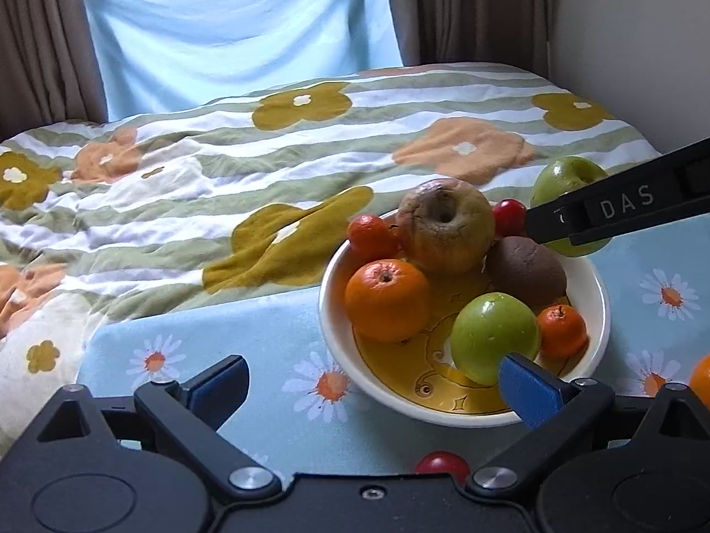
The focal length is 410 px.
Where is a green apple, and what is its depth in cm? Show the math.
Position in the image: (495, 325)
Endpoints: (453, 361), (531, 311)
Size in the image = sqrt((531 - 453)**2 + (361 - 311)**2) = 93 px
Actual size ~ 5.4 cm
Depth = focal length * actual size / size in the image = 410 * 5.4 / 93 = 23.8 cm
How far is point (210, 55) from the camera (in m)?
1.262
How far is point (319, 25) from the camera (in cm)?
129.3
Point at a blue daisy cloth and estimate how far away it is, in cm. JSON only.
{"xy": [683, 295], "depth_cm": 28.1}
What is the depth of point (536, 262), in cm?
27.0
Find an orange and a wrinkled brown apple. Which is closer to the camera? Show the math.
Orange: at (387, 295), depth ~ 25.4 cm
Wrinkled brown apple: at (446, 220), depth ~ 28.4 cm
Comparison: 25.4 < 28.4
Closer to the camera: orange
